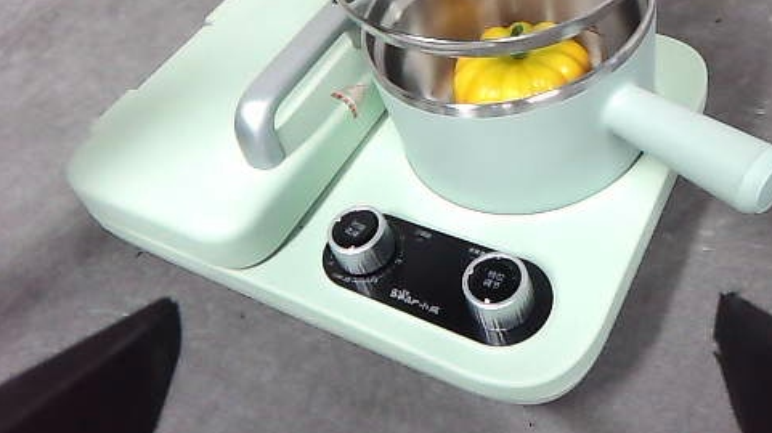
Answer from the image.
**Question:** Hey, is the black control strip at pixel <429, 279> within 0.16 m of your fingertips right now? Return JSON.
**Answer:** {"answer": false}

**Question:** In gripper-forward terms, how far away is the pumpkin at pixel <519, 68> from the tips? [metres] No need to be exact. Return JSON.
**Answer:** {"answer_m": 0.28}

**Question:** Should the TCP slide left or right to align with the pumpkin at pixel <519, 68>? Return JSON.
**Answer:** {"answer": "right"}

